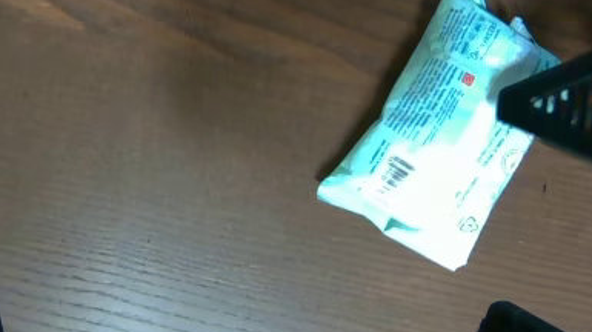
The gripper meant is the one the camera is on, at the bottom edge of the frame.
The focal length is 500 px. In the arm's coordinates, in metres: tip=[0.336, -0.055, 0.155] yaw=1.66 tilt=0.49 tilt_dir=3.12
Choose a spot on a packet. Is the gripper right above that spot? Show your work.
Packet: pixel (423, 174)
Going straight down, the gripper lands at: (215, 226)
Gap right in the picture ≈ 0.098 m
Gap up in the picture ≈ 0.028 m
Picture right, in the arm's axes = (cos(yaw), sin(yaw)) = (cos(1.66), sin(1.66)) = (-0.089, 0.996)
Picture up, in the arm's axes = (-sin(yaw), cos(yaw)) = (-0.996, -0.089)
Move = gap right * picture right + gap up * picture up = 0.098 * (-0.089, 0.996) + 0.028 * (-0.996, -0.089) = (-0.037, 0.095) m
New position = tip + move = (0.336, -0.055) + (-0.037, 0.095) = (0.299, 0.040) m
Distance to move = sqrt((-0.037)^2 + 0.095^2) = 0.102 m
Lined up (within 0.02 m)? 0.102 >= 0.02, so no
